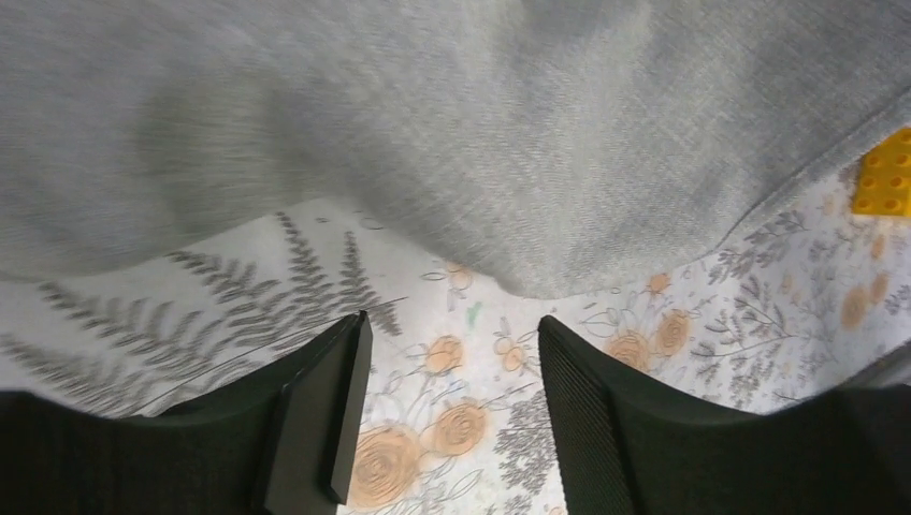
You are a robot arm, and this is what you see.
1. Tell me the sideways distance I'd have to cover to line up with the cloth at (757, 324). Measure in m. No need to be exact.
The left/right displacement of the cloth at (757, 324) relative to the tool tip is 0.21 meters right.
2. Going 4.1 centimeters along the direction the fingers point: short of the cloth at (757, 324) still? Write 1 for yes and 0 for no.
1
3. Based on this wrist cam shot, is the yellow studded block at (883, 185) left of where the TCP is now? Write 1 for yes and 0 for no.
0
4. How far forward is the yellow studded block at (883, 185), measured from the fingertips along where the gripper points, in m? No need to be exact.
Looking down the gripper's axis, the fingertips are behind the yellow studded block at (883, 185) by 0.18 meters.
